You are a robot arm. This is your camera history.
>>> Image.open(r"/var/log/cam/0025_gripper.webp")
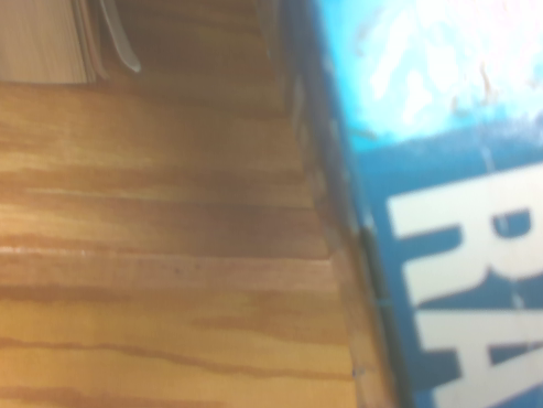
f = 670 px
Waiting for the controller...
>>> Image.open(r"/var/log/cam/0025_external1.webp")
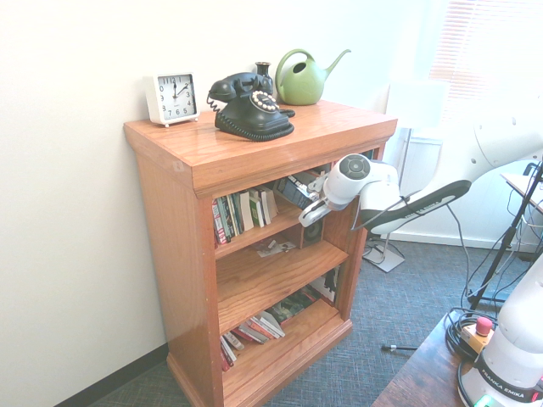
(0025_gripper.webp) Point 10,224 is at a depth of 6.8 inches.
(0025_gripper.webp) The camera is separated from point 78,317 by 19.6 inches.
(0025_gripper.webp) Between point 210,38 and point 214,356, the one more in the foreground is point 210,38.
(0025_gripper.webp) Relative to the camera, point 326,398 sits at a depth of 20.8 inches.
